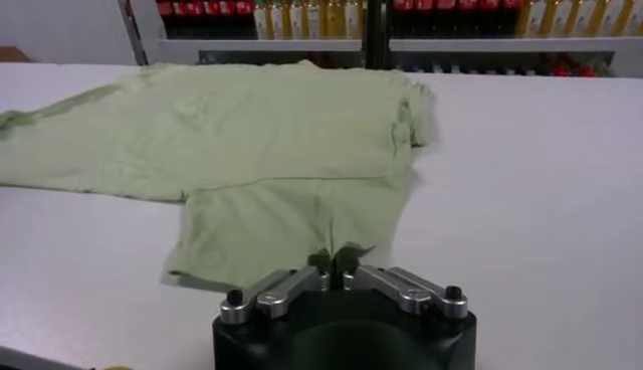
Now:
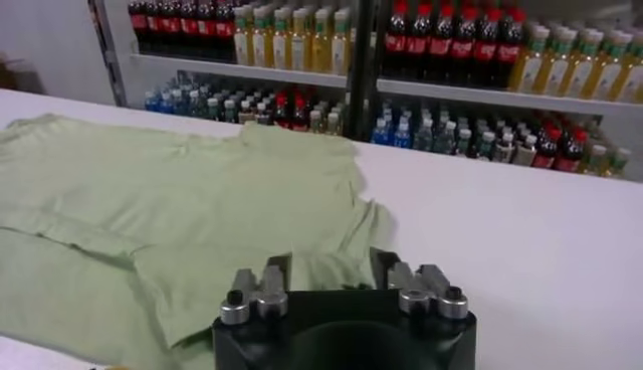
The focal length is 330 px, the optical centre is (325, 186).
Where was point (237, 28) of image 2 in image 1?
[256, 5]
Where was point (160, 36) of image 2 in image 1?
[185, 20]
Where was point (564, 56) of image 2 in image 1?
out of view
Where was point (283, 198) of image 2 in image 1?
[328, 109]
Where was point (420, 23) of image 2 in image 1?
out of view
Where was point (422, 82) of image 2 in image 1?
[432, 38]
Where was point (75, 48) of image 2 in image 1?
[102, 46]
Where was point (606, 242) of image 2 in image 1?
[589, 119]
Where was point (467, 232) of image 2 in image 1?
[476, 120]
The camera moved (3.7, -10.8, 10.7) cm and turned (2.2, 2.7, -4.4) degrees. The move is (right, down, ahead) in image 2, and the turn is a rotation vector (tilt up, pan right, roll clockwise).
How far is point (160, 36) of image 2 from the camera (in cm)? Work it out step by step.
In image 1: (185, 20)
Lens distortion: small
With the camera's turn undone = (185, 20) rotated by (-2.2, -2.7, 4.4) degrees = (182, 22)
Shift in x = 182 - 160 = 22 px
Pixels from centre = 182 - 325 = -143 px
Depth = (focal length * move right - pixels from centre * move ahead) / shift = (330 * 3.7 - (-143) * 10.7) / 22 = (1221 - (-1530.1)) / 22 = 2751.1 / 22 = 125.0 cm
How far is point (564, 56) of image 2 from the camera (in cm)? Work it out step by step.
In image 1: out of view, so can't triangulate
Estimated depth ≈ 100.9 cm
